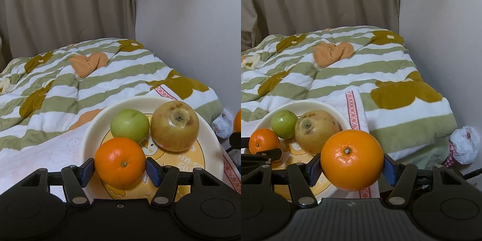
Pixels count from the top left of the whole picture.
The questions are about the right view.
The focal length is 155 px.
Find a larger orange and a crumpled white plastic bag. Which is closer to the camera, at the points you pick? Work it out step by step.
Larger orange: at (352, 160), depth ≈ 10.7 cm
Crumpled white plastic bag: at (465, 144), depth ≈ 49.1 cm
Comparison: 10.7 < 49.1
Answer: larger orange
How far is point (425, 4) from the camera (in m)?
0.58
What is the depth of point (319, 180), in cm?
22.4
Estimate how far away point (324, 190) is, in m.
0.20
